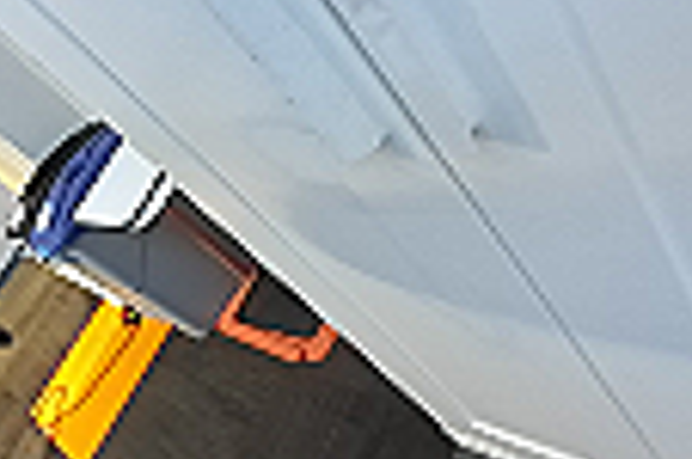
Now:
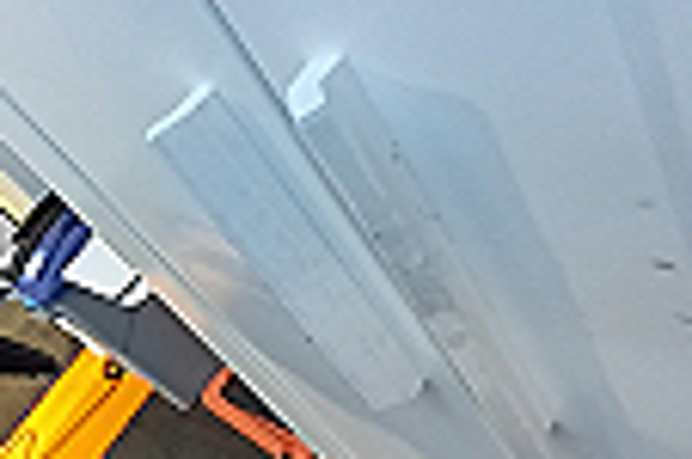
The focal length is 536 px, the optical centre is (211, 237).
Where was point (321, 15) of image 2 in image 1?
out of view
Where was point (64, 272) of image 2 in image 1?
[76, 213]
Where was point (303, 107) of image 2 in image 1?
out of view
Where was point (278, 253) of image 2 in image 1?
[255, 22]
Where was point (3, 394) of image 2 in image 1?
[29, 360]
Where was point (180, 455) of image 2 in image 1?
[204, 378]
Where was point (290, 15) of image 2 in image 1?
out of view
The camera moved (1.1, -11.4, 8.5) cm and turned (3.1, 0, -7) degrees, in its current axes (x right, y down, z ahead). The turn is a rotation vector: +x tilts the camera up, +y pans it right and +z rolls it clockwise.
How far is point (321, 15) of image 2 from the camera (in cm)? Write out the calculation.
In image 1: out of view, so can't triangulate
Depth ≈ 15.1 cm
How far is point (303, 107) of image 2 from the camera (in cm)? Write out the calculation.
In image 1: out of view, so can't triangulate
Depth ≈ 15.1 cm
